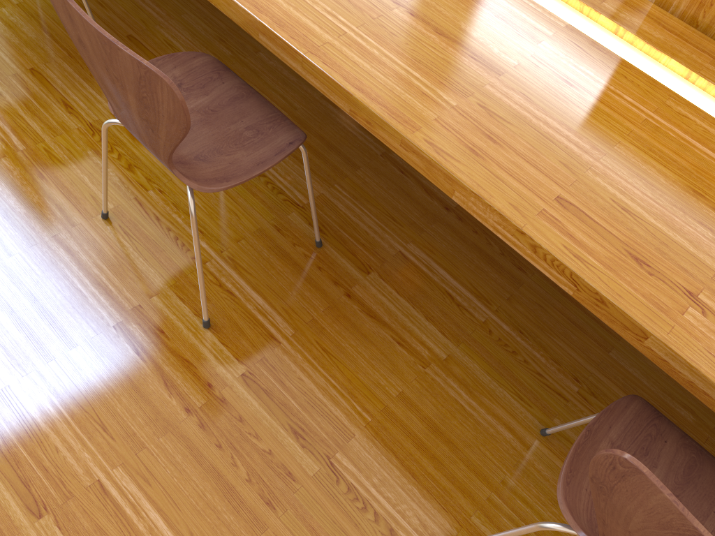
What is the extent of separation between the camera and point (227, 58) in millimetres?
1967

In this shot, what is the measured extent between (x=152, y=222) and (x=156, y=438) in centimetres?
57

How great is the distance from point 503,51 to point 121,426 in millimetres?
1079

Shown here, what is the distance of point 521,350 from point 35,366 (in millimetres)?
1116

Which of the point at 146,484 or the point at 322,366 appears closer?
the point at 146,484

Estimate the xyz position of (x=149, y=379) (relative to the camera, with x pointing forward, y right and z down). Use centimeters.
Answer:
(136, -45, 24)

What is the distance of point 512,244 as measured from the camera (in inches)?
38.5

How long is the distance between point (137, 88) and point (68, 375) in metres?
0.69

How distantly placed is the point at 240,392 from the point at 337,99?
0.67 metres

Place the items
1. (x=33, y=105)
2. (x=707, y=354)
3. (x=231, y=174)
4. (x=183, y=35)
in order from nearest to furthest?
(x=707, y=354)
(x=231, y=174)
(x=33, y=105)
(x=183, y=35)

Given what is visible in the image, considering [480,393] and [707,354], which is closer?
[707,354]

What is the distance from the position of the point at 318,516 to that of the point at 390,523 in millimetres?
149

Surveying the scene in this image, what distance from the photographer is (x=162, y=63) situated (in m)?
1.33

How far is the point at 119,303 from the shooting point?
145 centimetres

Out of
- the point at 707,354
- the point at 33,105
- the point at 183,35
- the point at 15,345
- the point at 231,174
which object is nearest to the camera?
the point at 707,354

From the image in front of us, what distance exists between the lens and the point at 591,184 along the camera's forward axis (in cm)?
102

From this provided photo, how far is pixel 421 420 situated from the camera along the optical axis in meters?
1.39

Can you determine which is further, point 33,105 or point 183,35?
point 183,35

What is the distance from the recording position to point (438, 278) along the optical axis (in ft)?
5.30

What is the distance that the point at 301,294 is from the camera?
60.2 inches

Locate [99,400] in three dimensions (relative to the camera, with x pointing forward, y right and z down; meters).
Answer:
(1.31, -0.55, 0.28)

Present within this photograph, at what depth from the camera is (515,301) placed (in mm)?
1610

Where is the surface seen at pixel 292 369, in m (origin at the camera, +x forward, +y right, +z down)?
(1.42, -0.15, 0.23)
